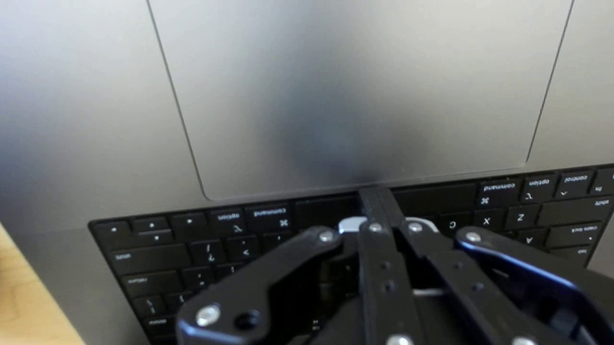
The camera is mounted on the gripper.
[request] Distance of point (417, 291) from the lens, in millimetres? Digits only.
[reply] 98
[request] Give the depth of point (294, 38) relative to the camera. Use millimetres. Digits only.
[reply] 136
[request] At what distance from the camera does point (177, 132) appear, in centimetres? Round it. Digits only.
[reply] 15
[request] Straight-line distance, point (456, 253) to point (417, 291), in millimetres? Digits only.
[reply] 17
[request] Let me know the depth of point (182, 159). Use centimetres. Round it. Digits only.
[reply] 16
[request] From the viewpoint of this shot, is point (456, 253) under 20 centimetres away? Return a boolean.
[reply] True
